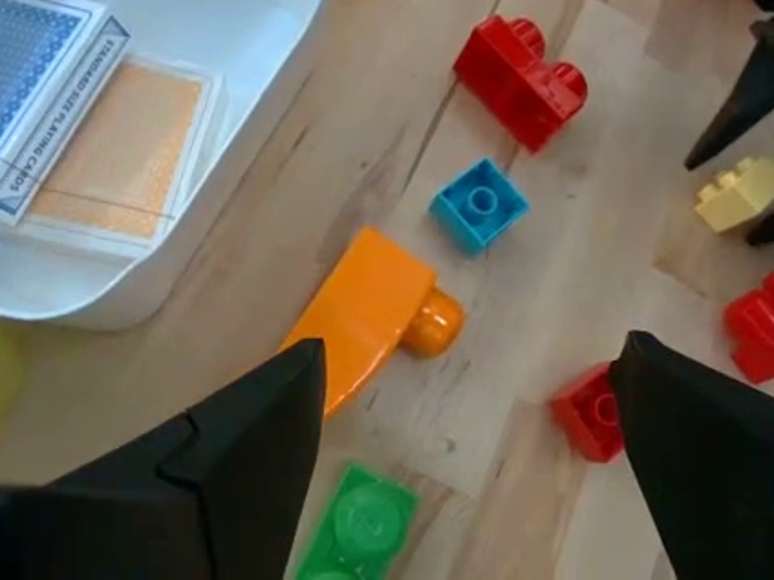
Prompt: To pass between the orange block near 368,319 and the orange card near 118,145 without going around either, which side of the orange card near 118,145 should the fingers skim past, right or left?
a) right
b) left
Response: a)

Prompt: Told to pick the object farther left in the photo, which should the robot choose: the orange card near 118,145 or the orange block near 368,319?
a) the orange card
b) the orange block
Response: a)

